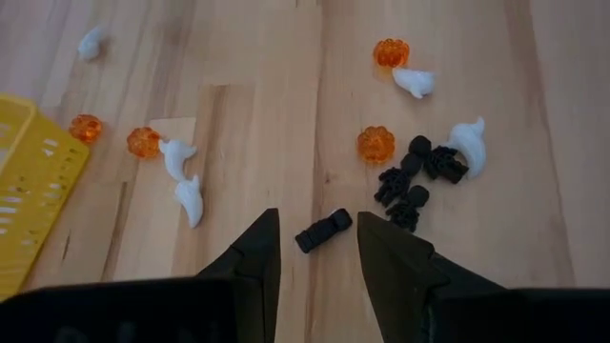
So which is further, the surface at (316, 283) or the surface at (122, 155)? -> Farther: the surface at (122, 155)
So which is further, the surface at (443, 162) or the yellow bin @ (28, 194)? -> Farther: the yellow bin @ (28, 194)
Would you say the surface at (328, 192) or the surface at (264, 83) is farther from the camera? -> The farther one is the surface at (264, 83).
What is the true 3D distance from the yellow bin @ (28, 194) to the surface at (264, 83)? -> They're about 177 mm apart.
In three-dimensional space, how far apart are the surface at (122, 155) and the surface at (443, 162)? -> Close to 229 mm.
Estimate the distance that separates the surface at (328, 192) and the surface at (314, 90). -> About 75 mm apart.
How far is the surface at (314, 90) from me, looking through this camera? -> Approximately 217 mm.
